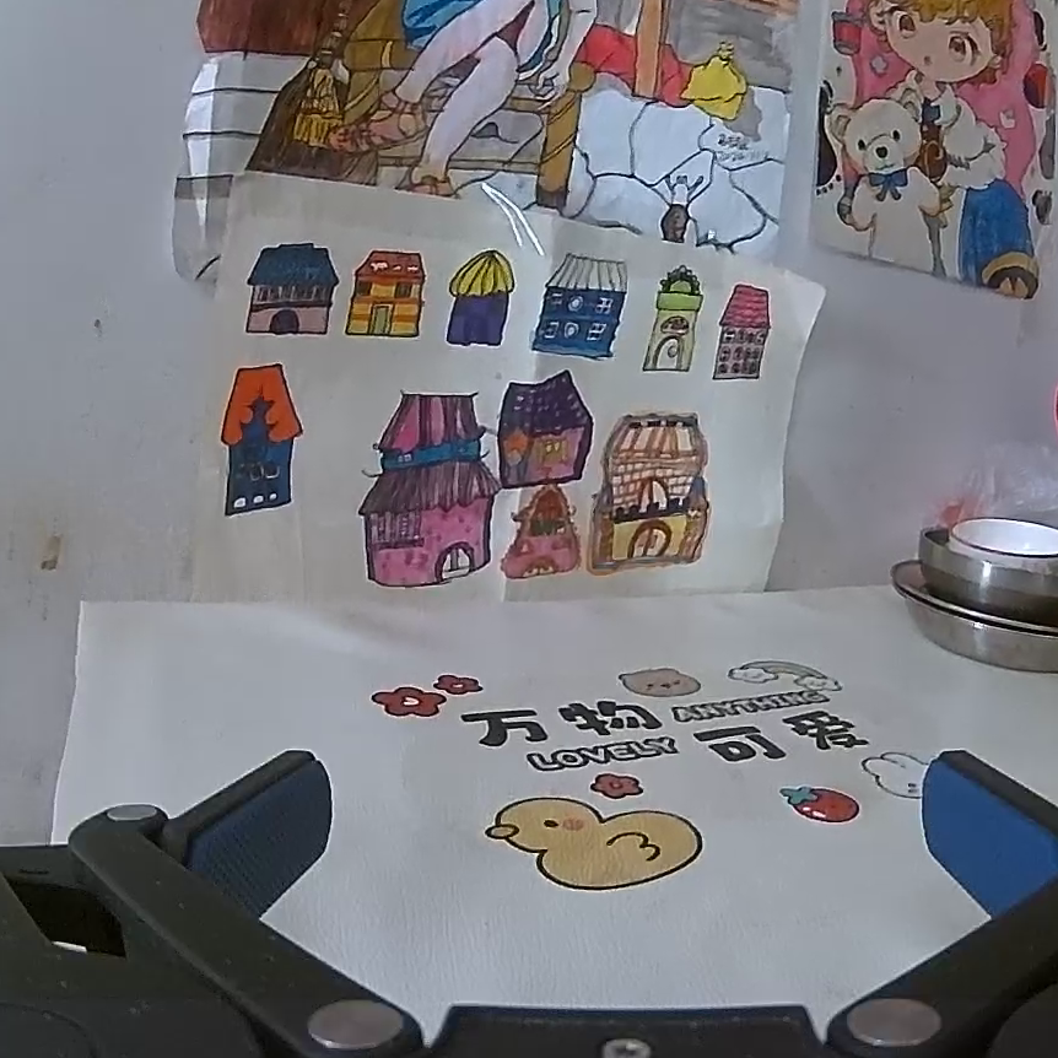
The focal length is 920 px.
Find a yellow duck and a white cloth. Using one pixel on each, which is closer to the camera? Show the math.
Yellow duck: pixel (599, 837), depth: about 30.5 cm
White cloth: pixel (319, 675), depth: about 40.8 cm
Comparison: 30.5 < 40.8
Closer: yellow duck
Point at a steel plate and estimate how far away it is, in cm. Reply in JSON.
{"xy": [1013, 636], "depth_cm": 50.2}
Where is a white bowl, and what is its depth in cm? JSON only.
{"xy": [1013, 540], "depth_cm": 56.6}
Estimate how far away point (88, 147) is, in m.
0.38
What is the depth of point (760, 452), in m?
0.61
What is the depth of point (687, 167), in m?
0.54
